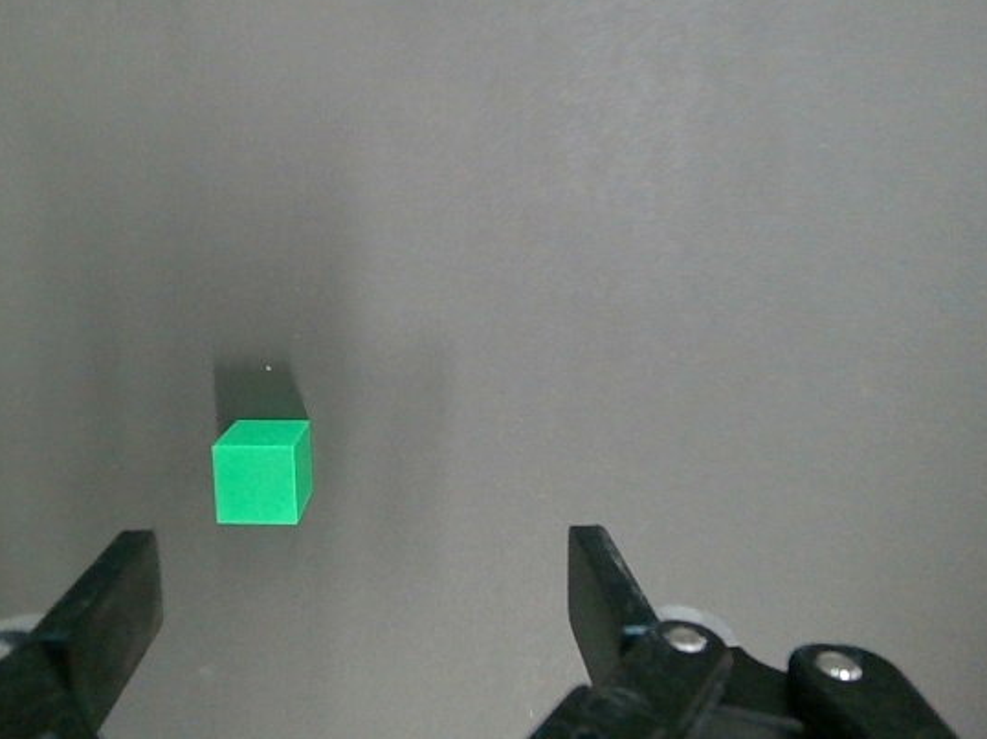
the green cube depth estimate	29.7 centimeters.
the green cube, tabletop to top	3.8 centimeters.
